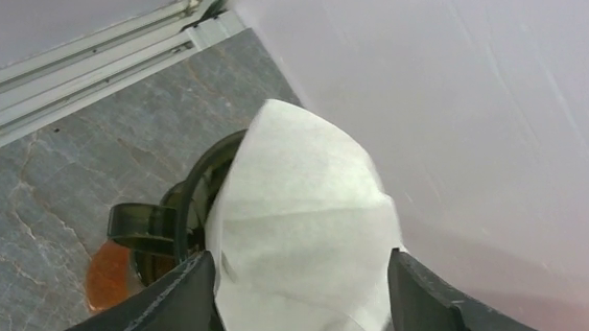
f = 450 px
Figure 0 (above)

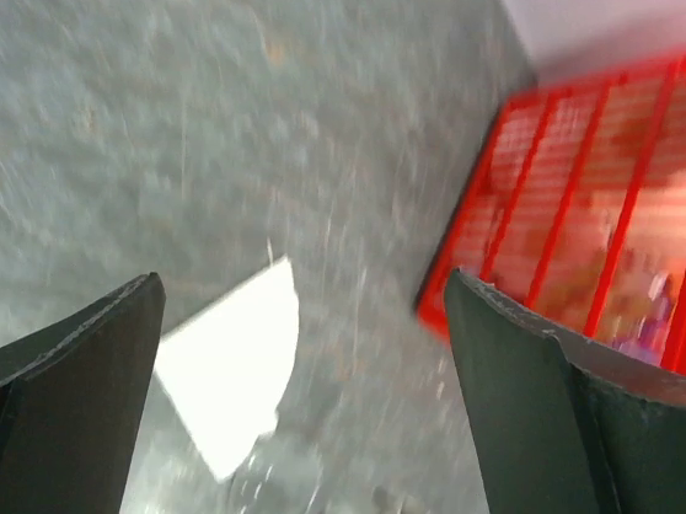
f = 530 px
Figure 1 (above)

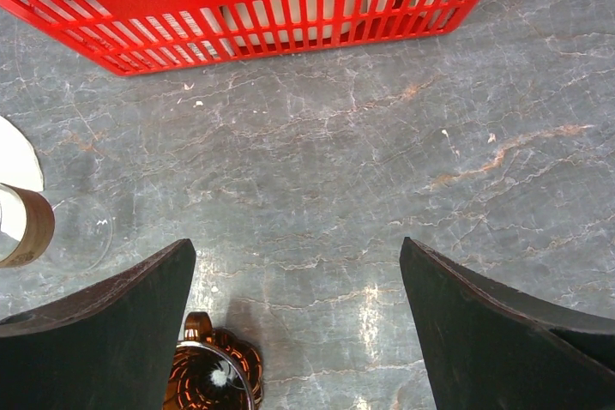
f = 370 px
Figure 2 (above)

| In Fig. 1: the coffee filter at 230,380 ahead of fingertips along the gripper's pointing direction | 6.9 centimeters |
